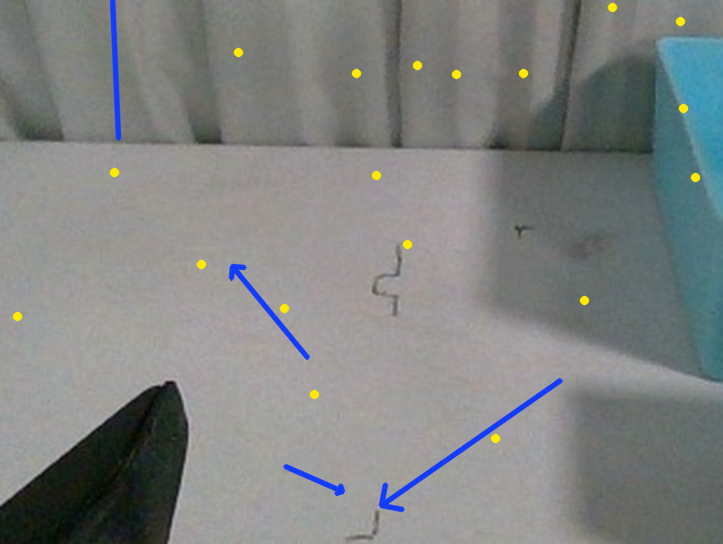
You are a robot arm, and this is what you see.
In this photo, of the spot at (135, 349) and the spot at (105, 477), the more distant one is the spot at (135, 349).
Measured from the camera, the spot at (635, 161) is 65.9cm away.
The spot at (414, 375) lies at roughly 49.3cm from the camera.
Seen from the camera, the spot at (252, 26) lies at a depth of 62.6cm.
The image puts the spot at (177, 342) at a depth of 52.6cm.
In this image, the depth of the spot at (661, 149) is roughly 58.3cm.
